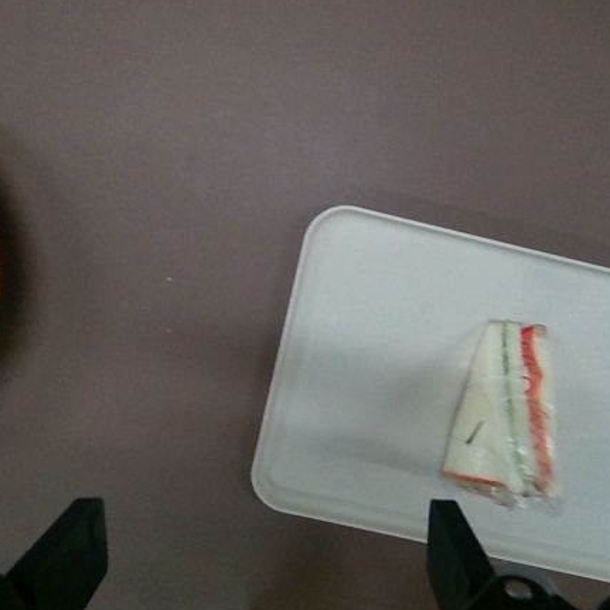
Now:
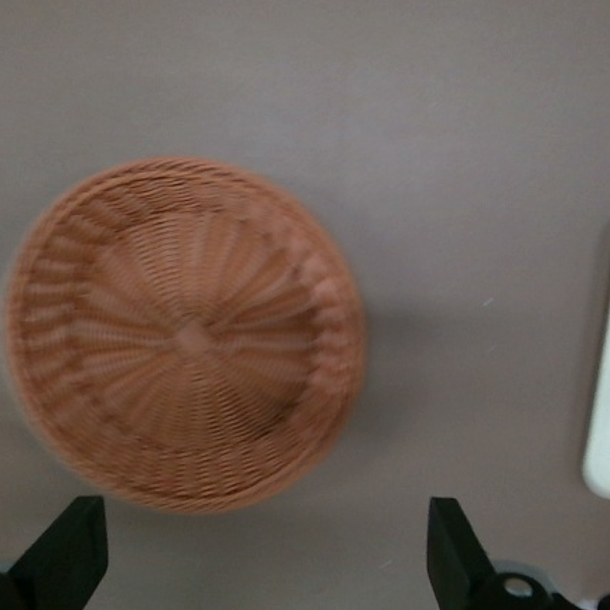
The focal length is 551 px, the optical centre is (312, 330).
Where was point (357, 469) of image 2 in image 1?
[17, 434]
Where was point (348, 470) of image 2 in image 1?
[8, 434]
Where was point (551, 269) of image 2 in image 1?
[234, 255]
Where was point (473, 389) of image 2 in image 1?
[145, 369]
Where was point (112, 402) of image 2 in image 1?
out of view
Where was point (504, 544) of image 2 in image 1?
[167, 542]
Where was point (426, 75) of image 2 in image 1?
[123, 30]
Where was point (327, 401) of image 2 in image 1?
out of view
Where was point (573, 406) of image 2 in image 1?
[248, 406]
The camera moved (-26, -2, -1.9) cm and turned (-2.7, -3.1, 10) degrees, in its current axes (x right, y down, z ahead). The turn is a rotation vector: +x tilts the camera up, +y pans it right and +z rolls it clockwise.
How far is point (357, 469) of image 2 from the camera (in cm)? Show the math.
In image 1: (17, 434)
Lens distortion: small
Corrected for the turn = (17, 434) rotated by (2.7, 3.1, -10) degrees = (76, 450)
Disparity in x = 76 − 357 = -281 px
Pixels from centre = 76 − 312 = -236 px
Depth = (focal length × move right − pixels from centre × move ahead) ÷ disparity = (551 × (-26) − (-236) × (-1.9)) ÷ (-281) = (-14326 − 448.4) ÷ (-281) = -14774.4 ÷ (-281) = 52.6 cm
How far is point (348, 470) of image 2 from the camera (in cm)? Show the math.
In image 1: (8, 434)
Lens distortion: small
Corrected for the turn = (8, 434) rotated by (2.7, 3.1, -10) degrees = (68, 452)
Disparity in x = 68 − 348 = -280 px
Pixels from centre = 68 − 312 = -244 px
Depth = (focal length × move right − pixels from centre × move ahead) ÷ disparity = (551 × (-26) − (-244) × (-1.9)) ÷ (-280) = (-14326 − 463.6) ÷ (-280) = -14789.6 ÷ (-280) = 52.8 cm
